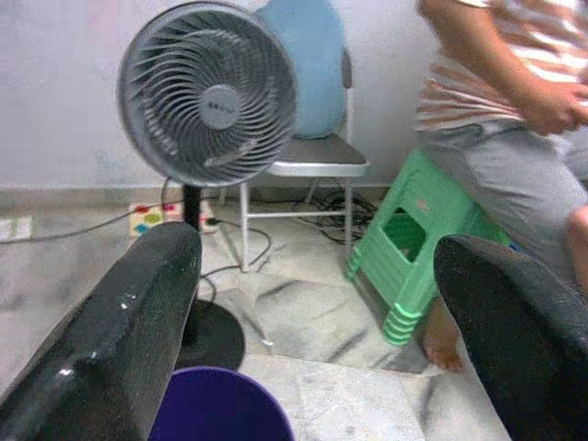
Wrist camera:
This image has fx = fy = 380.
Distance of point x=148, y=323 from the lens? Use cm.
6.6cm, roughly.

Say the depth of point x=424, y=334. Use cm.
Maybe 110.2cm.

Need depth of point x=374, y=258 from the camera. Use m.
About 1.155m.

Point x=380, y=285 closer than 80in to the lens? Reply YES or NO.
YES

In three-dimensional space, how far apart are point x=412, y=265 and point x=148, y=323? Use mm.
It's about 1014mm.

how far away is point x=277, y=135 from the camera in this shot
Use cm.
That's 61.0cm.

